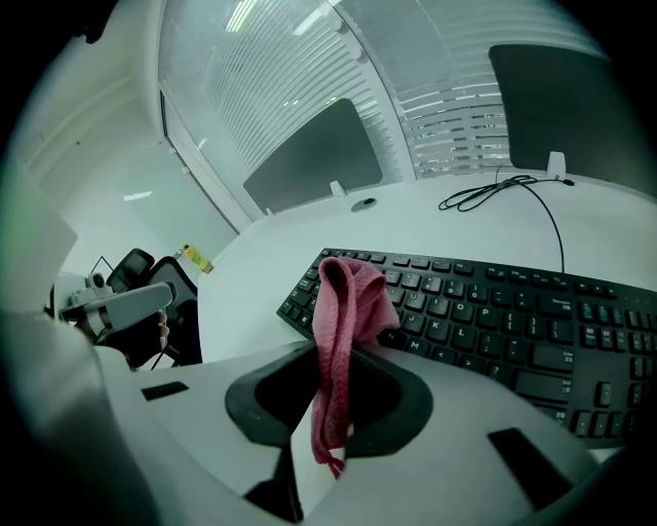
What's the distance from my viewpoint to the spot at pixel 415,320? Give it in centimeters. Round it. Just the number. 11
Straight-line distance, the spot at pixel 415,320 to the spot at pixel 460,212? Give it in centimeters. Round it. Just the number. 20
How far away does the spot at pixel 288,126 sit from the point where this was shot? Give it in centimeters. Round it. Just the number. 44
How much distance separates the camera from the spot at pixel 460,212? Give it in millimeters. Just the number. 193
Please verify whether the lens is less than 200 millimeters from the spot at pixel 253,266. no
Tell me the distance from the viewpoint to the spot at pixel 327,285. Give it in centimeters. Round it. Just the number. 10
